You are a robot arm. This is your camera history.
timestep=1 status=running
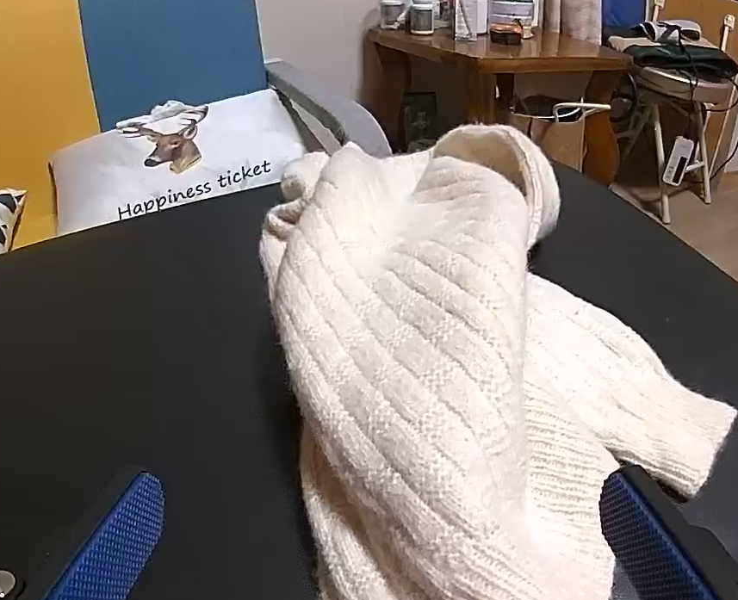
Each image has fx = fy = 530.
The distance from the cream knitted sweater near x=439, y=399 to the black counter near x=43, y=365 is 0.30 m.
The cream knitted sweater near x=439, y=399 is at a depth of 0.21 m.
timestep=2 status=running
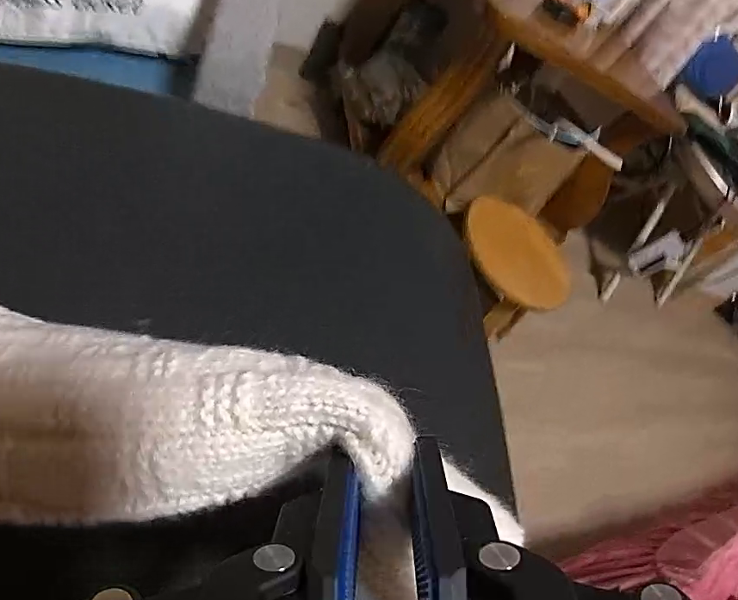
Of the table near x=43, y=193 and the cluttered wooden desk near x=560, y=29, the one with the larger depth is the cluttered wooden desk.
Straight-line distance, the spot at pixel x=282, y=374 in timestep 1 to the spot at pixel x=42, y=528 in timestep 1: 0.18 m.
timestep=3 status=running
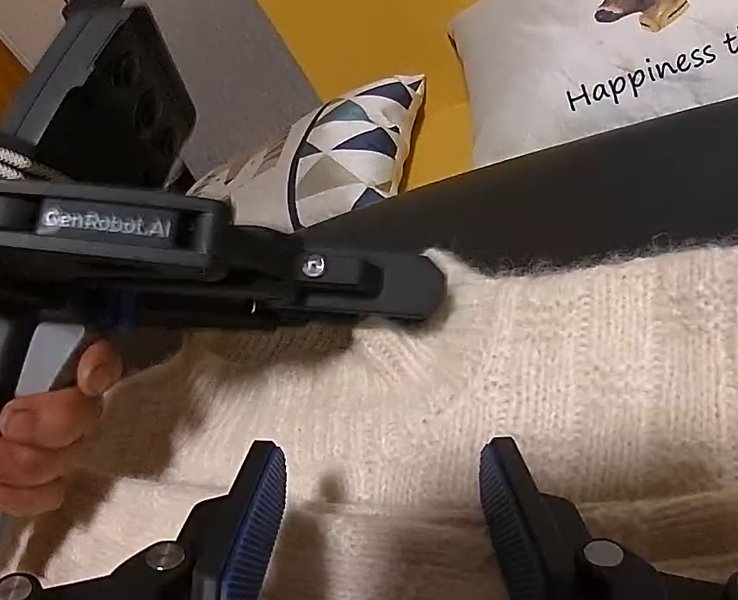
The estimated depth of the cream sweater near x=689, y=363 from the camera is 0.11 m.
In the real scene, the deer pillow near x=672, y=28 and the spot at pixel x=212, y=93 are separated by 0.78 m, point to point.
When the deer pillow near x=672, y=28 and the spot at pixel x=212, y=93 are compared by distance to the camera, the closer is the deer pillow near x=672, y=28.
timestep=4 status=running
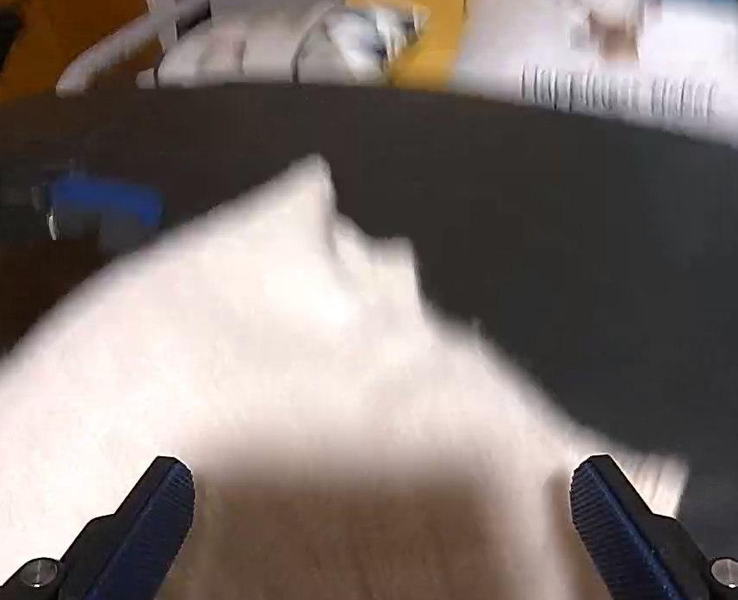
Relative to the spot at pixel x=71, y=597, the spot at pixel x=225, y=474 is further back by 0.11 m.
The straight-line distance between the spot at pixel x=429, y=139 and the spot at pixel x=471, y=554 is 0.24 m.
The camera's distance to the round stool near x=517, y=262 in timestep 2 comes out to 0.88 m.
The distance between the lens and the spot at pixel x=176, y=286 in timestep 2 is 0.22 m.
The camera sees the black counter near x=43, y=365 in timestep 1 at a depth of 0.34 m.
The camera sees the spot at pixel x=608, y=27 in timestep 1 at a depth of 1.44 m.
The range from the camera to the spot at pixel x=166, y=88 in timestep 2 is 0.55 m.
